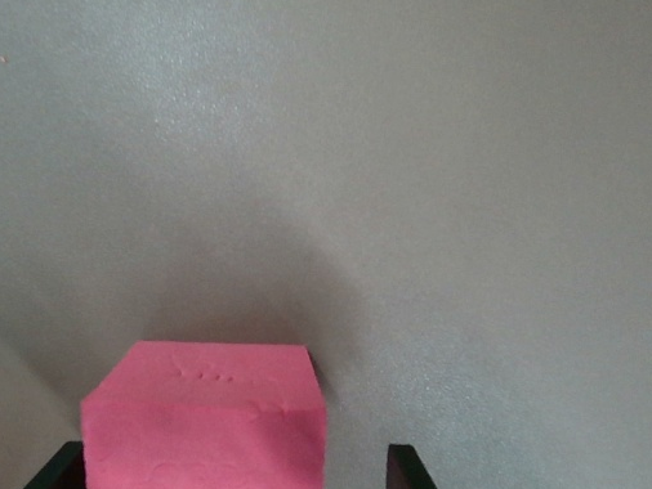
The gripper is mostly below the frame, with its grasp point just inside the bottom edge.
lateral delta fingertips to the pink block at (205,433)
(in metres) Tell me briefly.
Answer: My estimate is 0.006 metres left.
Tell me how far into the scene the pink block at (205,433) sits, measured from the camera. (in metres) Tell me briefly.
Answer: About 0.124 metres.
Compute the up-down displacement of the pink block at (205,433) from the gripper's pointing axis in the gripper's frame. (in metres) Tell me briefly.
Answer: 0.028 metres up relative to the gripper axis.
